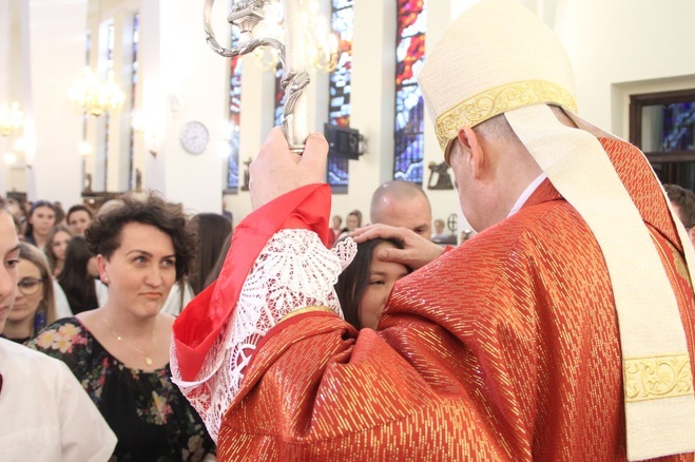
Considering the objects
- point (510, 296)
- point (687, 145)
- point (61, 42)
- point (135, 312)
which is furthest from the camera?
point (61, 42)

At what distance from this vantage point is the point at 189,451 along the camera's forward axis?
7.42 ft

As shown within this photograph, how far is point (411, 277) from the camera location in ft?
3.43

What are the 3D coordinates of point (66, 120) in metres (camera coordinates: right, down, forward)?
(-4.83, -1.90, 11.06)

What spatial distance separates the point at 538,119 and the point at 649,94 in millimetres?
7219

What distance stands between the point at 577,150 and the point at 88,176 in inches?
853

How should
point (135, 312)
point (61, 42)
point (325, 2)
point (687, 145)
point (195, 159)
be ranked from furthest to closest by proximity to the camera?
1. point (325, 2)
2. point (61, 42)
3. point (195, 159)
4. point (687, 145)
5. point (135, 312)

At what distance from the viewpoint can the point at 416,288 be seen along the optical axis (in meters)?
1.02

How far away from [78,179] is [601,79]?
8556 mm

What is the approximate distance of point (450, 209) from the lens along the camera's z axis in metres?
11.2

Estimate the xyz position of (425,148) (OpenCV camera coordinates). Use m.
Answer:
(1.42, -1.51, 11.64)

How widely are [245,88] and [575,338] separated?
47.7ft

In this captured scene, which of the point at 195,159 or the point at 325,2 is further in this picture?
the point at 325,2

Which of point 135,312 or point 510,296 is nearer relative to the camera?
point 510,296

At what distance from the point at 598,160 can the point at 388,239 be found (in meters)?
0.94

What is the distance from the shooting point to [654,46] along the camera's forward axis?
719 centimetres

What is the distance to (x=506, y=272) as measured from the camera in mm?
952

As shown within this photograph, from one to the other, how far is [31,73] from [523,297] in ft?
37.8

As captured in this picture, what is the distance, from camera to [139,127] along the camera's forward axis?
13.4 meters

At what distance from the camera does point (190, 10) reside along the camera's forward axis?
27.9 ft

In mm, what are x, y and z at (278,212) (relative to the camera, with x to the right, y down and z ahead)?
(-121, -32, 1127)

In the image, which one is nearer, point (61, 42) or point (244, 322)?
point (244, 322)

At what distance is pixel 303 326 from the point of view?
1014 millimetres
